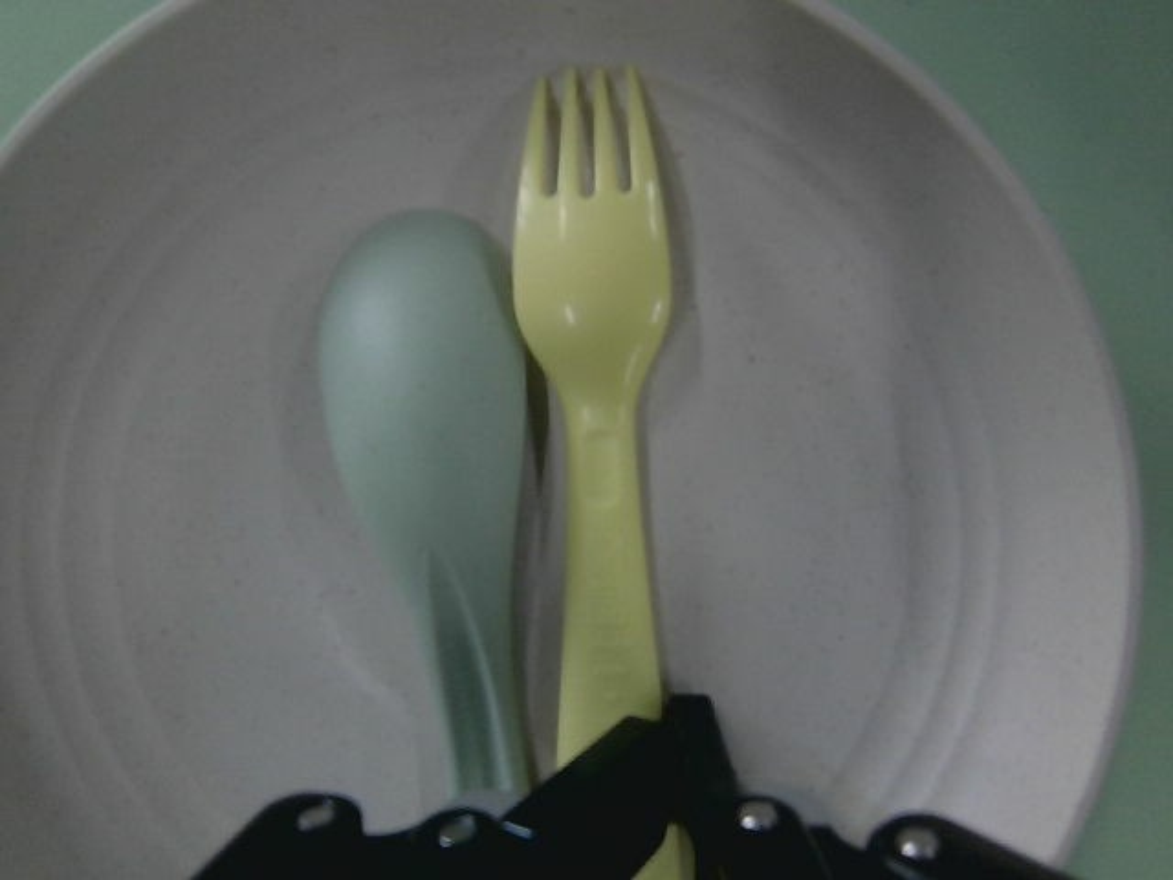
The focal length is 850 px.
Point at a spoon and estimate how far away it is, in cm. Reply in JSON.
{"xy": [422, 422], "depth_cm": 14.3}
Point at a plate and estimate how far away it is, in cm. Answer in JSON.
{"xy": [880, 459], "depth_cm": 15.6}
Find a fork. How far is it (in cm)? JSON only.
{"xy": [594, 367], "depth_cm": 14.5}
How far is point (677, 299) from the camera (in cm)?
15.5
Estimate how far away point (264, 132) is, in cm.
14.5
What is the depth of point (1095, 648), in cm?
13.7
